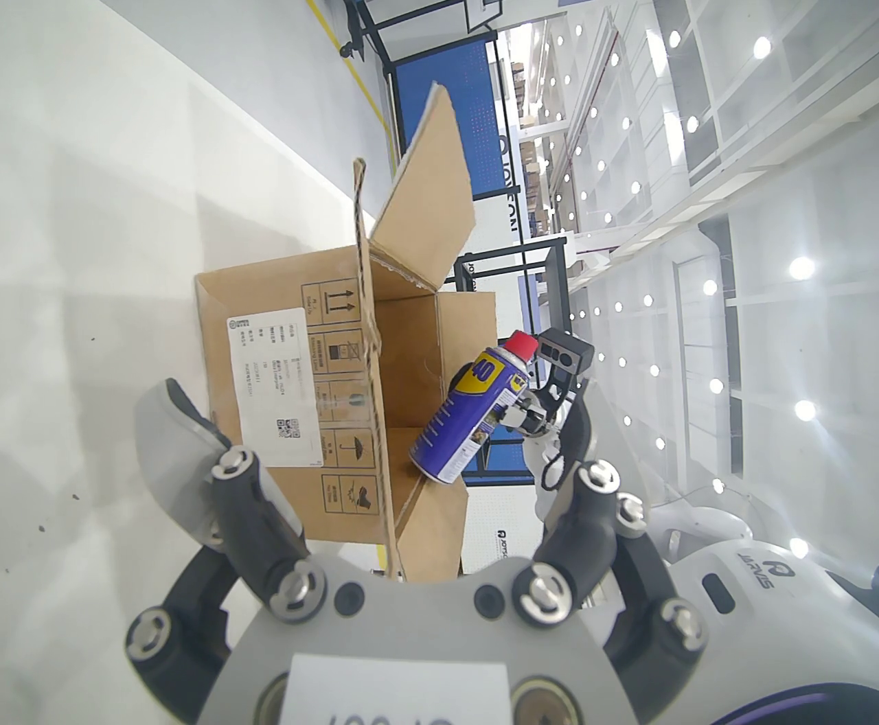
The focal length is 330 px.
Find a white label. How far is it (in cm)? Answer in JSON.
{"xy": [272, 376], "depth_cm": 26.2}
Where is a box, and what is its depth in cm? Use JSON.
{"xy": [334, 353], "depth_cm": 24.6}
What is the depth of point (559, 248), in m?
1.054
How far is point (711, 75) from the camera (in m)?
2.933
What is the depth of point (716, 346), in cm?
398.3
